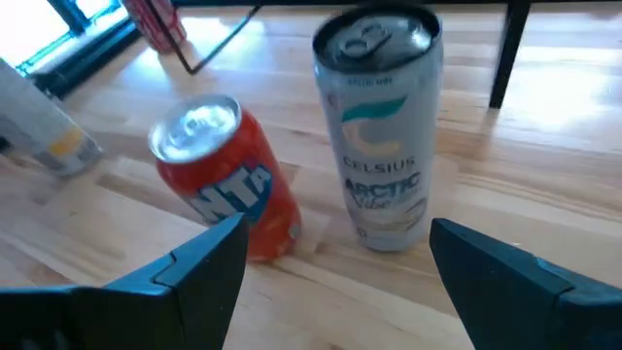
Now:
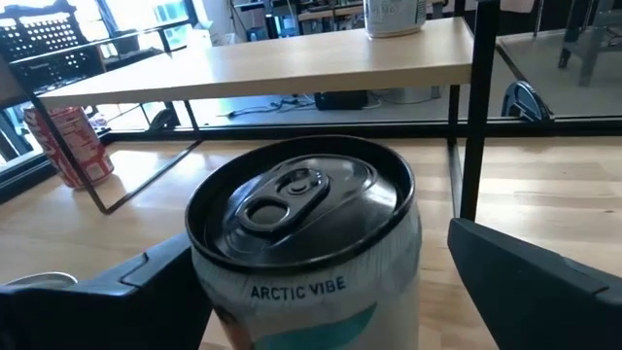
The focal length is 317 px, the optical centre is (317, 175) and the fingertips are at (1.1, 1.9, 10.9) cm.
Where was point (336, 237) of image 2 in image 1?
[392, 59]
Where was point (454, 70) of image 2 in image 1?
out of view
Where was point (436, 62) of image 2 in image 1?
out of view
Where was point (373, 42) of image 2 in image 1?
out of view
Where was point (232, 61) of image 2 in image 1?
out of view
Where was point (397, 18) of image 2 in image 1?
out of view
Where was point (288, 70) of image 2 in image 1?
out of view
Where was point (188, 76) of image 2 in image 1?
out of view
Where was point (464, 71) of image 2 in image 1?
out of view
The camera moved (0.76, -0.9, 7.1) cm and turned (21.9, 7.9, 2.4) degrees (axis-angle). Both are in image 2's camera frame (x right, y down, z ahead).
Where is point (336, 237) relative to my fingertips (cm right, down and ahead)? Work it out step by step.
In image 1: (392, 59)
Lens distortion: small
Without the rotation = (392, 59) rotated by (-21.9, -7.9, -2.4) degrees = (341, 184)
Parallax in y = 184 - 237 = -53 px
Pixels from centre = 184 - 175 = 9 px
Depth = (focal length · move down - pixels from centre · move ahead) / parallax = (317 · (-0.9) - 9 · 7.1) / (-53) = (-285.3 - 63.9) / (-53) = -349.2 / (-53) = 6.6 cm
Right of the camera = (x - centre x) · depth / focal length = (336 - 317) · 6.6 / 317 = 0.4 cm
Down from the camera = (y - centre y) · depth / focal length = (237 - 175) · 6.6 / 317 = 1.3 cm
Offset = (right, down, depth) - fingertips = (0.4, 1.3, 6.6) - (1.1, 1.9, 10.9) = (-0.7, -0.6, -4.3) cm
Between the fingers? no
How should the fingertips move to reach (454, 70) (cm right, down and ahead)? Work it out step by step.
In image 1: out of view, so can't triangulate
Depth ≈ 18.8 cm
Right of the camera = (x - centre x) · depth / focal length = (454 - 317) · 18.8 / 317 = 8.1 cm
Down from the camera = (y - centre y) · depth / focal length = (70 - 175) · 18.8 / 317 = -6.2 cm
Offset = (right, down, depth) - fingertips = (8.1, -6.2, 18.8) - (1.1, 1.9, 10.9) = (7.0, -8.1, 7.9) cm
Between the fingers? no
